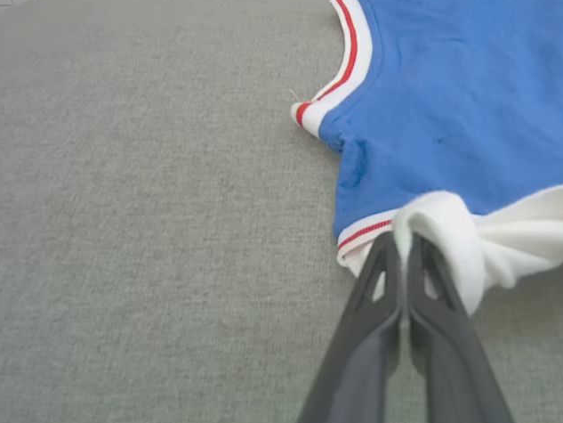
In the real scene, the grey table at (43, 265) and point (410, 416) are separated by 161 mm, point to point.
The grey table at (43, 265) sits 204 mm from the camera.
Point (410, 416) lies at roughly 136 mm from the camera.
